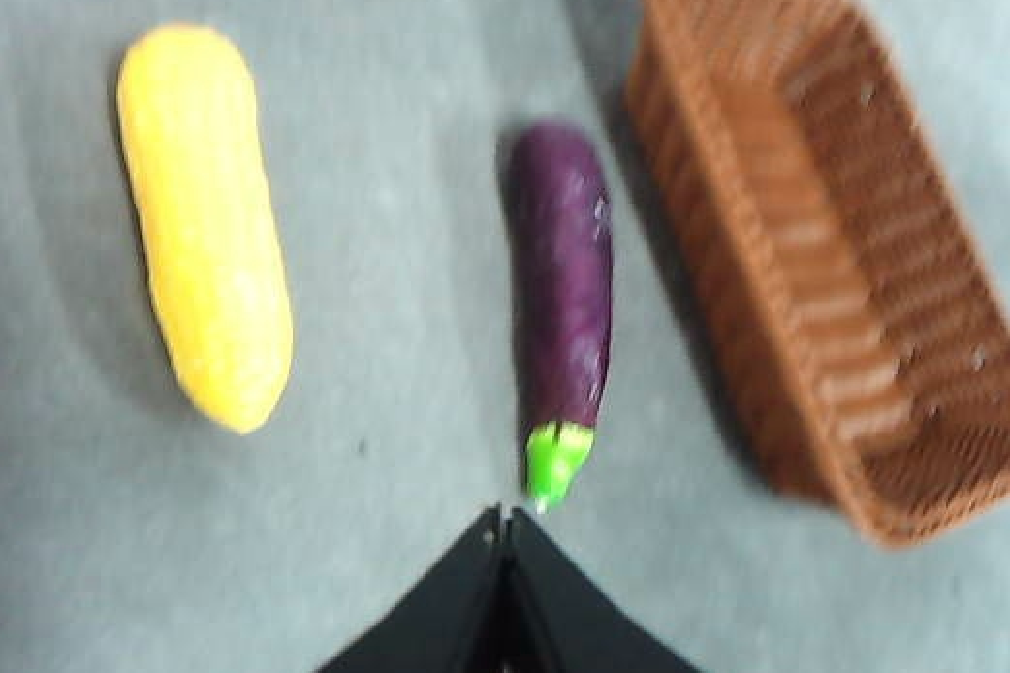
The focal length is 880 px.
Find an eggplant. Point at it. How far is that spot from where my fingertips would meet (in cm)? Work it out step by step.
Where the fingertips would meet: at (502, 537), depth ≈ 13.3 cm
Eggplant: at (561, 291), depth ≈ 34.7 cm
Forward = object depth − fingertip depth = 34.7 − 13.3 = 21.4 cm
Right of the fingertips ≈ 2.3 cm
Down from the fingertips ≈ -5.4 cm
Total distance = √(forward² + right² + down²) = √(21.4² + 2.3² + (-5.4)²) = 22.2 cm
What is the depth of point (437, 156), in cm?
37.2
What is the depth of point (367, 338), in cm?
32.4
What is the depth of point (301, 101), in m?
0.343
